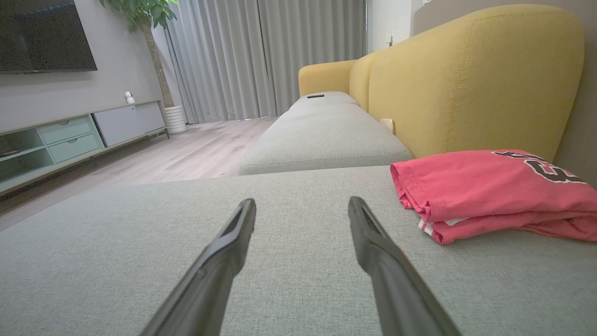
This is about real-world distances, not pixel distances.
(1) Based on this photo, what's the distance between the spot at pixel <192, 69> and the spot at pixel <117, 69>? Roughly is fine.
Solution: 1.3 m
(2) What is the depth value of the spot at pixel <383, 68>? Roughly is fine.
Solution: 1.2 m
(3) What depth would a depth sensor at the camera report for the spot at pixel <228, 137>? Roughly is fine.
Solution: 2.7 m
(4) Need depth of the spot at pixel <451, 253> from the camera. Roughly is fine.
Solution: 0.2 m
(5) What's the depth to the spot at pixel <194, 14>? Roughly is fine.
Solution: 3.4 m
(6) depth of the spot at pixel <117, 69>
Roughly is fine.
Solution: 2.6 m
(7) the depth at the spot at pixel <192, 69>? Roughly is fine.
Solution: 3.7 m
